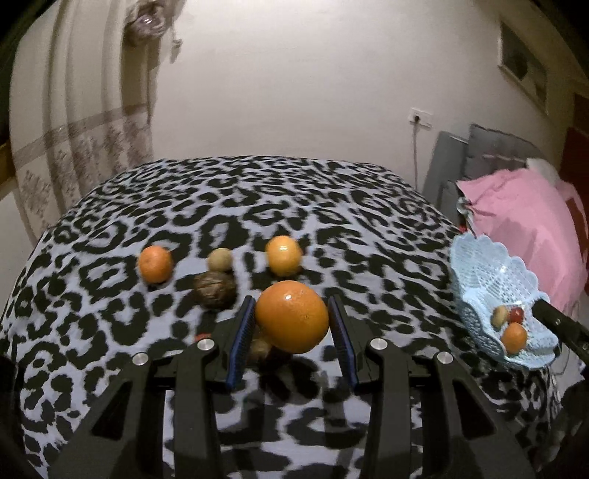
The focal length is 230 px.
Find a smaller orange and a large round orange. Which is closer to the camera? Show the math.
Smaller orange: at (154, 263), depth ~ 19.6 cm
Large round orange: at (291, 313), depth ~ 10.4 cm
Comparison: 10.4 < 19.6
Answer: large round orange
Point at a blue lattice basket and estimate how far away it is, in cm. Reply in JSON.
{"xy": [485, 258], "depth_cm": 25.1}
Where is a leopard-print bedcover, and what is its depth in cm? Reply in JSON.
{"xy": [401, 255], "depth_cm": 28.6}
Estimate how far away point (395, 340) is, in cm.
18.4
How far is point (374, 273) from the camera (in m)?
0.254
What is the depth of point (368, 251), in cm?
28.4
